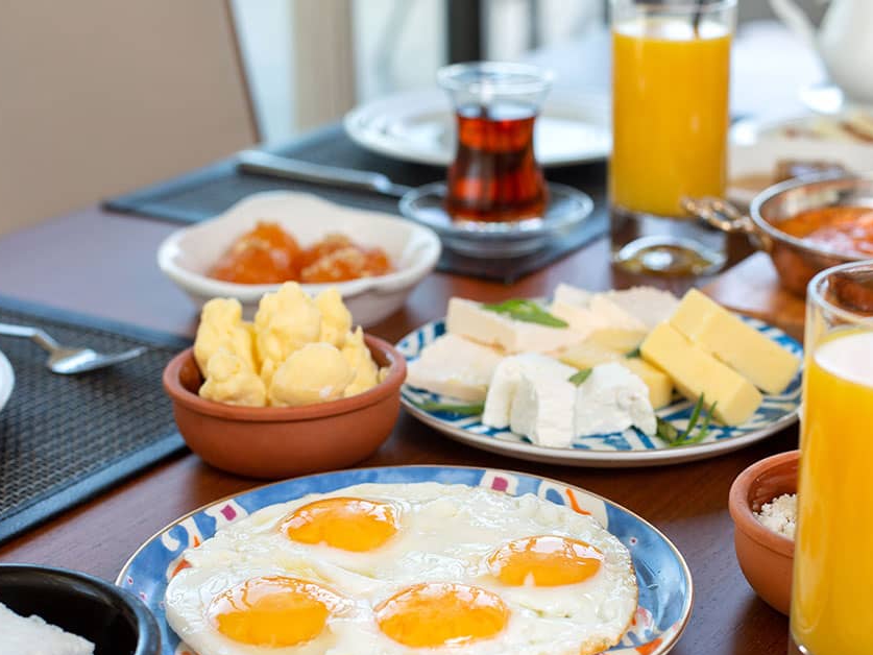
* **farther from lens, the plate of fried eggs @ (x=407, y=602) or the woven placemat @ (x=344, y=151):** woven placemat
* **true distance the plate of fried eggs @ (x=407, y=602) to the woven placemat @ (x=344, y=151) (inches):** 28
